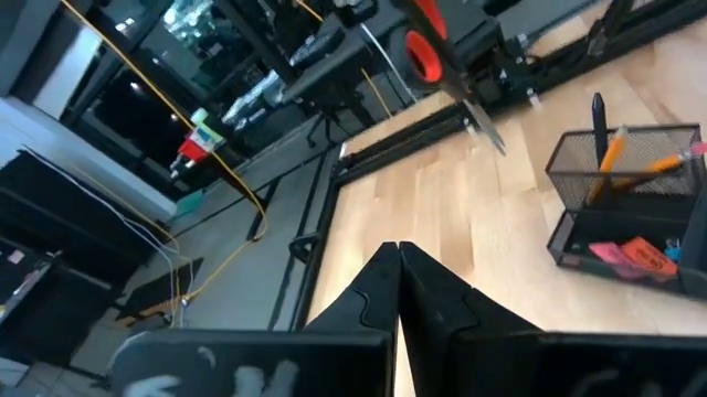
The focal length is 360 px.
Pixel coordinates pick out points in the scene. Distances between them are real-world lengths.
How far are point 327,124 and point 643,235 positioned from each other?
345.3 cm

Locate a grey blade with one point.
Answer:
(485, 121)

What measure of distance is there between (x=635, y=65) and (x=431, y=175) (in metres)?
0.32

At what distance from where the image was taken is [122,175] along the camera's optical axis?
475.8 centimetres

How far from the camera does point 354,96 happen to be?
2.52 meters

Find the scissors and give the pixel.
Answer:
[425, 54]

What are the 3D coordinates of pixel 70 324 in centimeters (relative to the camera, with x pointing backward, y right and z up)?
(-346.6, -281.4, -120.5)

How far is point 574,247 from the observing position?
0.37 meters

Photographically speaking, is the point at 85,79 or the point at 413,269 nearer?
the point at 413,269

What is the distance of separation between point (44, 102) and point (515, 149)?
18.151 feet

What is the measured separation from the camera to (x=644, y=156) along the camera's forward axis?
0.983 feet

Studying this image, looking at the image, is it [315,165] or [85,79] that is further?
[85,79]

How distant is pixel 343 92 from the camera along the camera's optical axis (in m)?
2.51

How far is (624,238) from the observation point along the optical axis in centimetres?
34.0

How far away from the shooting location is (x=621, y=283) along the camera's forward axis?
0.34 m

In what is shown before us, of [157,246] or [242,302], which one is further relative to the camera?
[157,246]

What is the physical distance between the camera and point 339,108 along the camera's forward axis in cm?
349.6

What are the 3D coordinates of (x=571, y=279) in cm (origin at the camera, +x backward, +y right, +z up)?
(-36.7, 22.2, -8.0)

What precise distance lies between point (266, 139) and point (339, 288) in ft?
12.84
